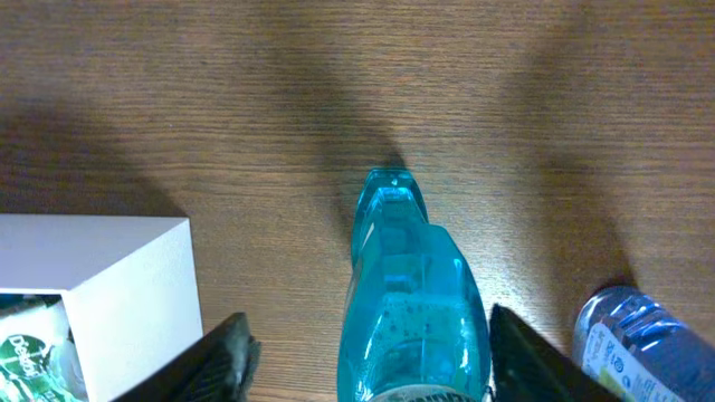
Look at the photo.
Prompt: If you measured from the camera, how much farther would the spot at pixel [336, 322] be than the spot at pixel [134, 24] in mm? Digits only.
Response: 40

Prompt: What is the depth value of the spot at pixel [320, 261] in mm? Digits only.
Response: 223

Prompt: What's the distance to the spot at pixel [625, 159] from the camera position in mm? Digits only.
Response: 200

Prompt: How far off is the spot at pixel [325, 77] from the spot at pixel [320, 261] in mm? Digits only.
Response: 108

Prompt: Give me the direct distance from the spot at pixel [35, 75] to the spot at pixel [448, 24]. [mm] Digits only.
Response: 230

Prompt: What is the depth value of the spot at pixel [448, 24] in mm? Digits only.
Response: 187

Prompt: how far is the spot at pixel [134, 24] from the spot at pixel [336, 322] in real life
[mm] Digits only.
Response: 208

